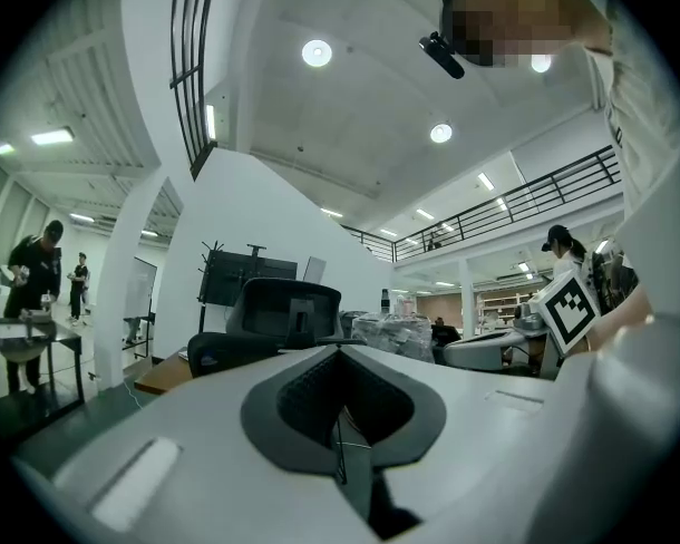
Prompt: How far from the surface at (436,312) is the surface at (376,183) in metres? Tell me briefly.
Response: Looks like 6.99 m.

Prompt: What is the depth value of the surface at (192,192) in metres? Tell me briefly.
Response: Roughly 1.90 m.

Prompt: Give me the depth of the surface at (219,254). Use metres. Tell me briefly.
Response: 1.83 m or so.

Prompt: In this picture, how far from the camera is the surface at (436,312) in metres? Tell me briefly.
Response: Approximately 8.00 m.

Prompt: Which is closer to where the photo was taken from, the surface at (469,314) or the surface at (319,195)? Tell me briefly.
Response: The surface at (469,314), by the look of it.

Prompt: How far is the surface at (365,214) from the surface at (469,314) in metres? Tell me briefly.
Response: 6.38 m

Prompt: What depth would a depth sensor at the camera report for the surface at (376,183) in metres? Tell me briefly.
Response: Its depth is about 6.09 m.

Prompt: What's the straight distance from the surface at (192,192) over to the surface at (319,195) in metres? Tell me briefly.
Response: About 5.74 m apart.

